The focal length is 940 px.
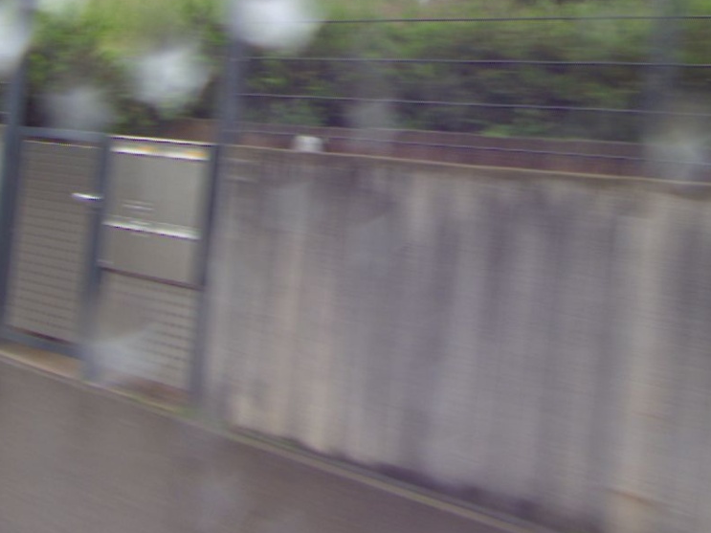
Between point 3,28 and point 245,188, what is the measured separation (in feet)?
11.7

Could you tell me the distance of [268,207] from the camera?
17.0 feet

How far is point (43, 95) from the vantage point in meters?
6.93

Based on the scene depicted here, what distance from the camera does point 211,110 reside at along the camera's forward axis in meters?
7.66

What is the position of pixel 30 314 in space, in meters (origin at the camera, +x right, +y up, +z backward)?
(-2.17, -0.30, -6.48)

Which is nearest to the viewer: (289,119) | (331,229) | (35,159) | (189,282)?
(331,229)

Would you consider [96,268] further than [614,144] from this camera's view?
Yes

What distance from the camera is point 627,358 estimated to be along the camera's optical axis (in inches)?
159

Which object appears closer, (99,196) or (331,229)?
(331,229)

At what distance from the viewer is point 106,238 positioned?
5.98 meters

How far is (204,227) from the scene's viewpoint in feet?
17.9

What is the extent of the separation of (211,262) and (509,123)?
2042 millimetres

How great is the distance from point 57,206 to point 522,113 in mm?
3064

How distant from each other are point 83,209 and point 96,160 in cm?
32

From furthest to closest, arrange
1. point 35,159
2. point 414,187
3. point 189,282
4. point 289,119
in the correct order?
point 289,119 → point 35,159 → point 189,282 → point 414,187

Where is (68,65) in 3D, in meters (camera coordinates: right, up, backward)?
(-2.12, 1.44, -7.04)

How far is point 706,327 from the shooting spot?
3.84m

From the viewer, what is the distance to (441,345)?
4548mm

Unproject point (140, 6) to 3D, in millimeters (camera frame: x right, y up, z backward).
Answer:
(-2793, 3273, -12315)

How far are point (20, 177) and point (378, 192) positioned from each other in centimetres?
294

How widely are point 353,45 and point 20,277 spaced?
2.79m

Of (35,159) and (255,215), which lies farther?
(35,159)

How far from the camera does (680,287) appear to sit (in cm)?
390
